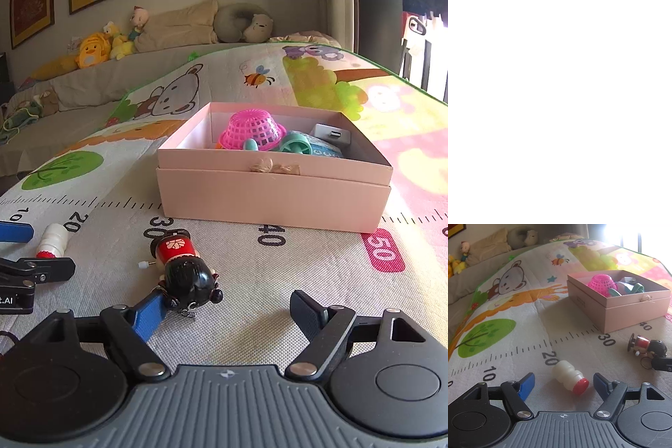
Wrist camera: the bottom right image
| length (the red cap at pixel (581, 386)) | 2.2 cm |
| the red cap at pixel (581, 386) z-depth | 14.2 cm |
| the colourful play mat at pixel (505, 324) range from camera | 30.1 cm |
